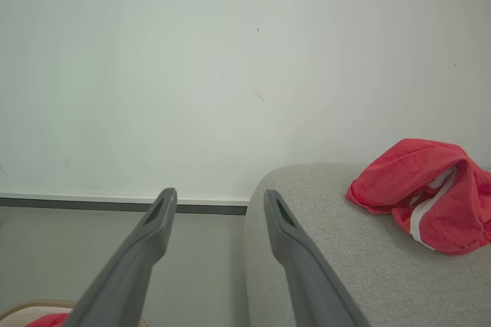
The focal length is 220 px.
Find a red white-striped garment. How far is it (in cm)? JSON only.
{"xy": [428, 191], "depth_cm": 23.8}
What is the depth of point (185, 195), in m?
0.813
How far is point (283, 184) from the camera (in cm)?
41.7
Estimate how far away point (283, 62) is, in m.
0.584
